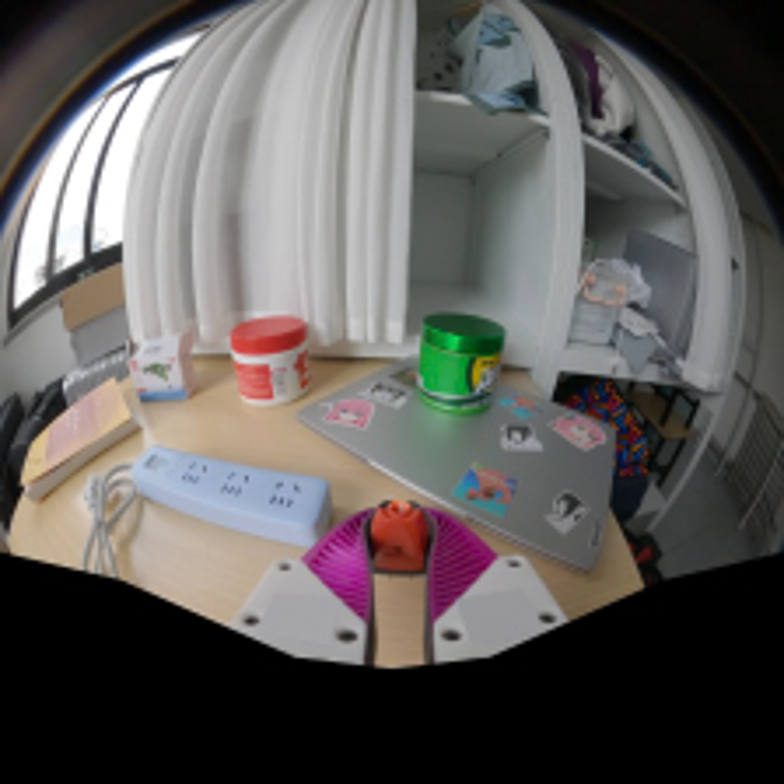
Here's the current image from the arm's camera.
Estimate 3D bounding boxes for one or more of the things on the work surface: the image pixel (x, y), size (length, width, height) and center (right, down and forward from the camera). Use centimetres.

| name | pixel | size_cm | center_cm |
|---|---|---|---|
| white power strip | [288, 509] | [18.7, 4.6, 3.3] | [-13.5, 8.3, 20.1] |

